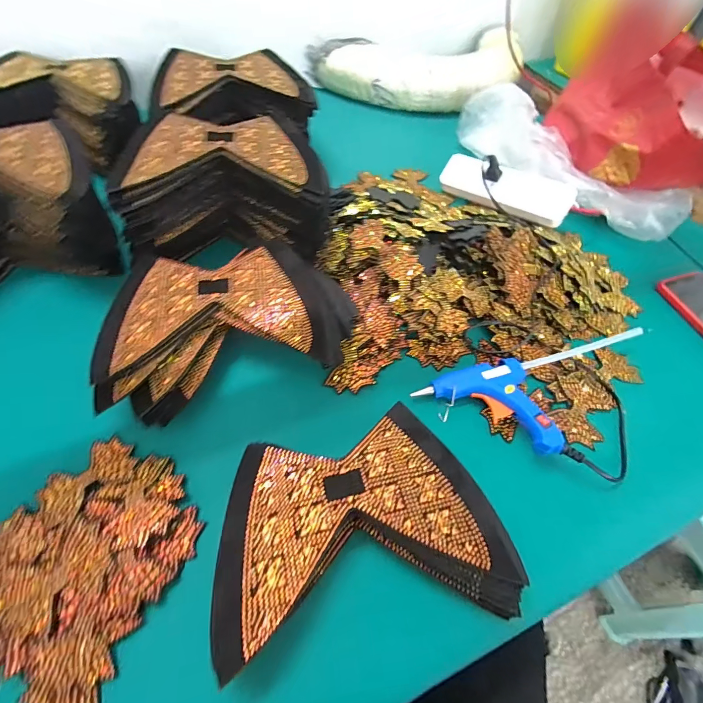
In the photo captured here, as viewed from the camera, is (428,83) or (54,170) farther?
(428,83)

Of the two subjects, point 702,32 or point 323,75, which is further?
point 323,75

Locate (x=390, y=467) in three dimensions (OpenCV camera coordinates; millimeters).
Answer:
(32, 97, 306)

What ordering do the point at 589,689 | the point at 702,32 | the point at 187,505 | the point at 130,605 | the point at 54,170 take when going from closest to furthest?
the point at 130,605, the point at 187,505, the point at 54,170, the point at 702,32, the point at 589,689

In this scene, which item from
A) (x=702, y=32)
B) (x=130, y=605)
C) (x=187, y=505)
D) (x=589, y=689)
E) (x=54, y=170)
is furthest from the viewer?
(x=589, y=689)

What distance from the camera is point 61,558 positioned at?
0.939ft

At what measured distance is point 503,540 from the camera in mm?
279

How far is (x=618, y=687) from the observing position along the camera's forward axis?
2.761 ft

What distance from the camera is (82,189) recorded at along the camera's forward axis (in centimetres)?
35.5

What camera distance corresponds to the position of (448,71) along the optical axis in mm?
694

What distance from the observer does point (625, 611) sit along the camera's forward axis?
83.4cm

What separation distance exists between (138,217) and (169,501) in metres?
0.29

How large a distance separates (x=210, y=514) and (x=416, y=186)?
54.1 centimetres

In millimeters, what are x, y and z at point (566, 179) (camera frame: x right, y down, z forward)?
(321, -256, 548)

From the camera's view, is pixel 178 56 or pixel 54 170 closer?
pixel 54 170

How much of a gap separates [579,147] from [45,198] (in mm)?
706

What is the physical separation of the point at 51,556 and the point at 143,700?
0.13 m

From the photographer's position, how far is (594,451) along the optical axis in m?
0.38

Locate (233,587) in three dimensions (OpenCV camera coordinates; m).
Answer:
(-0.083, 0.165, 0.256)

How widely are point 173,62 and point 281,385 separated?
50.1 centimetres

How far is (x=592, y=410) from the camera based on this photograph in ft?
1.29

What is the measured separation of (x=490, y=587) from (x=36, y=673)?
0.33 metres

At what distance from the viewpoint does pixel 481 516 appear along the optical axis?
28.8 centimetres
